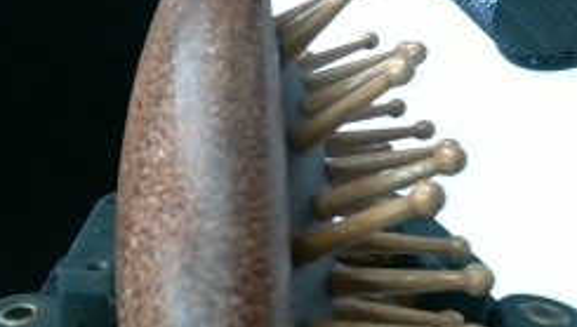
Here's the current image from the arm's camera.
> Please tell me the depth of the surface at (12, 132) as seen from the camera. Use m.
1.126 m
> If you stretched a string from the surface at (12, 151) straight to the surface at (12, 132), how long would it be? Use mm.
44 mm
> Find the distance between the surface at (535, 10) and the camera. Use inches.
8.6 in
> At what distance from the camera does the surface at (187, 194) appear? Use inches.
2.1 in
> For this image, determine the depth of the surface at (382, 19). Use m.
0.361 m
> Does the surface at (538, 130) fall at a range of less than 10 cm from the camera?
no
